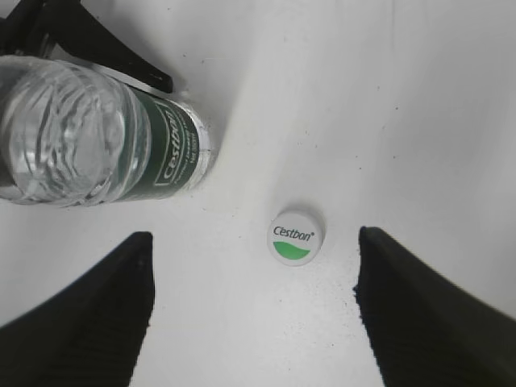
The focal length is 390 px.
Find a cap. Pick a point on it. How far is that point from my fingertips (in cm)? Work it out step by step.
Where the fingertips would meet: at (256, 261), depth ≈ 12.1 cm
Cap: at (297, 235), depth ≈ 22.7 cm
Ahead = object depth - fingertip depth = 22.7 - 12.1 = 10.6 cm
Right of the fingertips ≈ 2.3 cm
Down from the fingertips ≈ 0.7 cm
Straight-line distance = √(ahead² + right² + down²) = √(10.6² + 2.3² + 0.7²) = 10.9 cm
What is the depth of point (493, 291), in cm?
21.1
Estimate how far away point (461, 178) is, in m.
0.214
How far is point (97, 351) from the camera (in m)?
0.082
